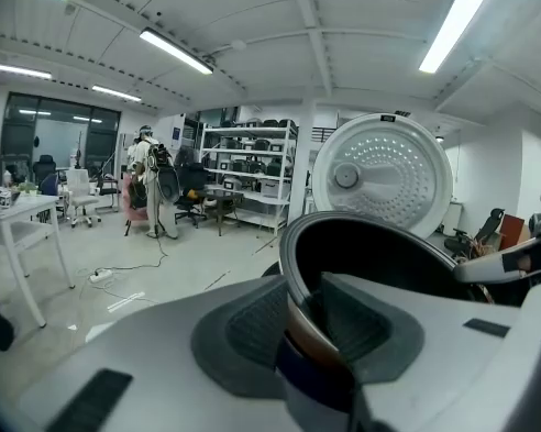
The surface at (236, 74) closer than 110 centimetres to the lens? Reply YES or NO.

NO

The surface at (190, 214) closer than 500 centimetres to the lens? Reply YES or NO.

YES

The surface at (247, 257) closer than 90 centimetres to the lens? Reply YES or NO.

NO

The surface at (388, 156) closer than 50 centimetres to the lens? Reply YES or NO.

YES

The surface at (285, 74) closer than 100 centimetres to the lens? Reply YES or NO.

NO

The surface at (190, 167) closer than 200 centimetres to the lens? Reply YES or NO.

NO

